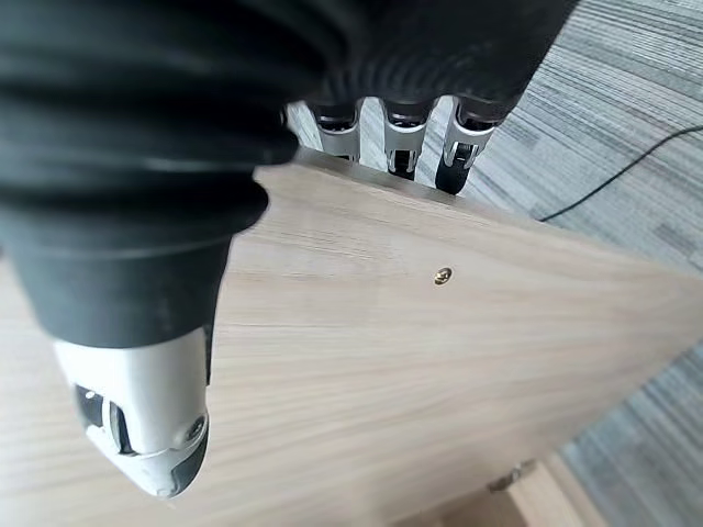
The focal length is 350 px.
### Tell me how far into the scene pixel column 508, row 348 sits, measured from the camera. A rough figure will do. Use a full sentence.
The camera sees pixel column 508, row 348 at a depth of 26 centimeters.

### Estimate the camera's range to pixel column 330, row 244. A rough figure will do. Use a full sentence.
The depth of pixel column 330, row 244 is 14 centimeters.

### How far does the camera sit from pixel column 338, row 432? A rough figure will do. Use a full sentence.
Seen from the camera, pixel column 338, row 432 lies at a depth of 25 centimeters.

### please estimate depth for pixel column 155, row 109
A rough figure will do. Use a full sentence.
As far as I can tell, pixel column 155, row 109 is 5 centimeters from the camera.

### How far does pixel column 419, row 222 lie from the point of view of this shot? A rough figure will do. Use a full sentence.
As far as I can tell, pixel column 419, row 222 is 15 centimeters from the camera.

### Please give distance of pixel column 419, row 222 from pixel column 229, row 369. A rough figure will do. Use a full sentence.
Pixel column 229, row 369 lies at a distance from pixel column 419, row 222 of about 11 centimeters.

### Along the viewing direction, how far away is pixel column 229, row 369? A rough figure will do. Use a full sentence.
Seen from the camera, pixel column 229, row 369 lies at a depth of 16 centimeters.

